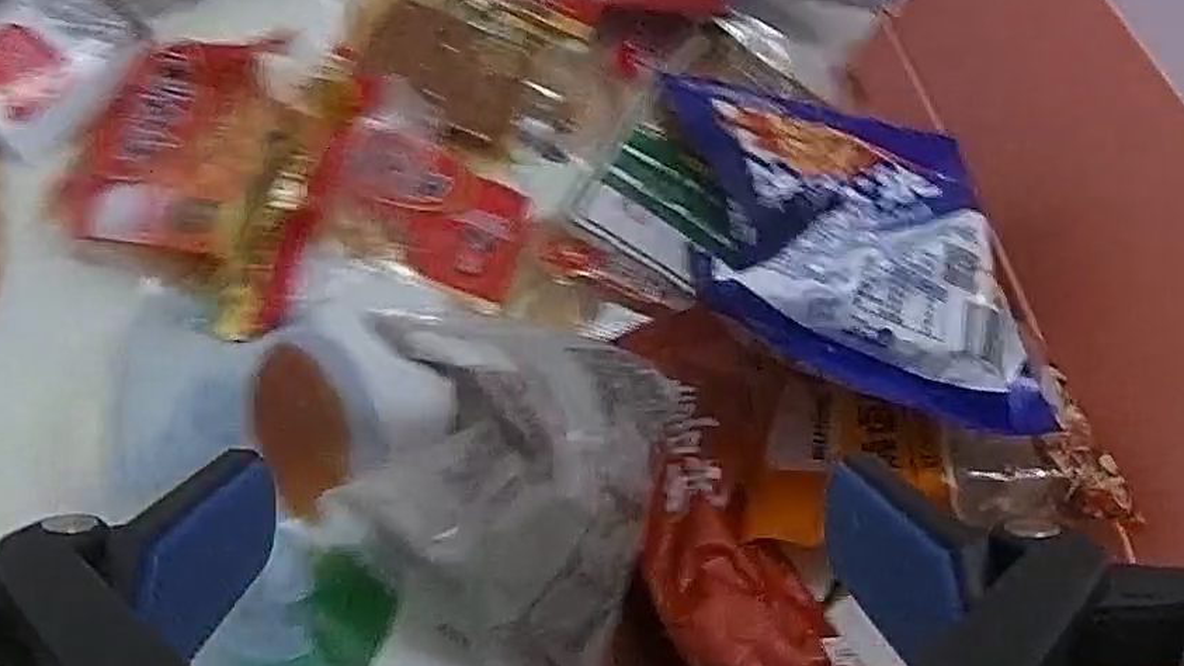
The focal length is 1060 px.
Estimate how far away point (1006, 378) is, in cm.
25.7
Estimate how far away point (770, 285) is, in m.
0.26
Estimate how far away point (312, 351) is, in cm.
27.0
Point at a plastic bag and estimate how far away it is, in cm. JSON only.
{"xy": [511, 524], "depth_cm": 20.8}
